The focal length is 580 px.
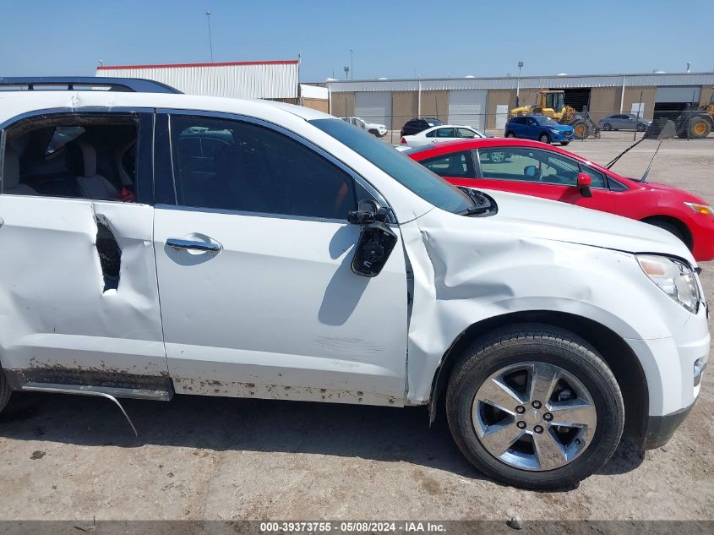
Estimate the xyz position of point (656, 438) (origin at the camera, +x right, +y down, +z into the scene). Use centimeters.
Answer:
(145, 83, 281)

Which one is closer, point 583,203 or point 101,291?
point 101,291

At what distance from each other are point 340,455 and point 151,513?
1006mm

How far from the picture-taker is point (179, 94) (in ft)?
10.5

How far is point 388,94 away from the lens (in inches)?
2221

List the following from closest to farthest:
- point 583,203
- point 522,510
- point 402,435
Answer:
point 522,510, point 402,435, point 583,203

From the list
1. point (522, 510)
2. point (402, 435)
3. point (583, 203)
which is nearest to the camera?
point (522, 510)

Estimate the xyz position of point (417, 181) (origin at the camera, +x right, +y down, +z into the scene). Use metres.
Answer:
(0.33, -0.47, 3.18)

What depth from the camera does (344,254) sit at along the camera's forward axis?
110 inches

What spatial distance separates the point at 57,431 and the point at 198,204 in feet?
5.63

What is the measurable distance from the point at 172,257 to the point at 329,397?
1072mm

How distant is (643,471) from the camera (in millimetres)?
3076

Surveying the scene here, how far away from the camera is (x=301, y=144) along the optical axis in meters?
2.94

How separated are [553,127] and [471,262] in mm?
32155

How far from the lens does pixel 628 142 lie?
3441 cm

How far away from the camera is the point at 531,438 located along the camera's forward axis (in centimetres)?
287

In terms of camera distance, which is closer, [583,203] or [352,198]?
[352,198]

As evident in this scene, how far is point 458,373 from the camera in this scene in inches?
111

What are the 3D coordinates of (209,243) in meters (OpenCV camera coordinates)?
(-0.73, -0.12, 2.85)

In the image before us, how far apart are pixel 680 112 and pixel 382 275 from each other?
1709 inches

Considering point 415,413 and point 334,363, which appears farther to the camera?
point 415,413

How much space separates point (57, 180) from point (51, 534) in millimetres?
1892

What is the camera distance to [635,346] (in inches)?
106
